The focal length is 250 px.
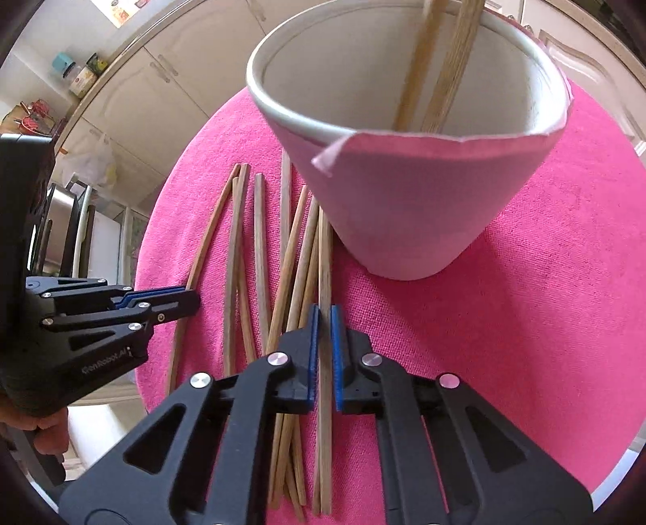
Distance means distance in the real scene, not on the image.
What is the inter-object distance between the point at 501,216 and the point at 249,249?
0.528ft

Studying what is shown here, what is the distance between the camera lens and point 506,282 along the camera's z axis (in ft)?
0.368

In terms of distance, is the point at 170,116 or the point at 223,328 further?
the point at 170,116

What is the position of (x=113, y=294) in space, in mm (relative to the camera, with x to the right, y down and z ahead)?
(-148, 32, 125)

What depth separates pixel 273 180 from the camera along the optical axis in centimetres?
16.8

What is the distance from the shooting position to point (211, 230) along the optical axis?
0.546 ft

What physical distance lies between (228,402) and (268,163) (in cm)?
15.8

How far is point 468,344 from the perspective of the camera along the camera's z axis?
11.0 cm

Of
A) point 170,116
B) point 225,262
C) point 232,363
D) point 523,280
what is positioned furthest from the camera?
point 170,116

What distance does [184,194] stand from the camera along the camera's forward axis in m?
0.192

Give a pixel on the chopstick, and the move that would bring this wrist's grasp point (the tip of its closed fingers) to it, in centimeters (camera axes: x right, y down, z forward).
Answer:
[324, 259], offset (-0.1, -3.1, 0.5)

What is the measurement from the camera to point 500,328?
107 millimetres

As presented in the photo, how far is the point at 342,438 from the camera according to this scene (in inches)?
4.36

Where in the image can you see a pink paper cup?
[404,210]

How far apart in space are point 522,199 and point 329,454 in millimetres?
194

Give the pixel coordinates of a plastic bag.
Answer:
(91, 162)

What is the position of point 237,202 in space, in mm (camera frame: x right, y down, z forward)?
(-61, -32, 164)

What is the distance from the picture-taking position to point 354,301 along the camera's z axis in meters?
0.132

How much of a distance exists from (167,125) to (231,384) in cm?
124.5

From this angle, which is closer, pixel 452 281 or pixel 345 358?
pixel 345 358
